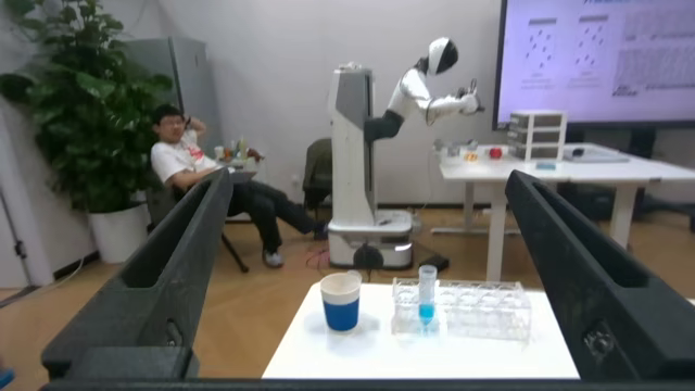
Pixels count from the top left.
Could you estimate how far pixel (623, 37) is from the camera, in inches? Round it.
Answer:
103 inches
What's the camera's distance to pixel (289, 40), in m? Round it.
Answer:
3.39 metres
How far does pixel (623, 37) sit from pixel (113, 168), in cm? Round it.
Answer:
389 centimetres
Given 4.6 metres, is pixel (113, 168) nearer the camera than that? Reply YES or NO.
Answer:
YES
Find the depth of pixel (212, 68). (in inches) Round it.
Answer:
142 inches
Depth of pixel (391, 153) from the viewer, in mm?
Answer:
3570 millimetres
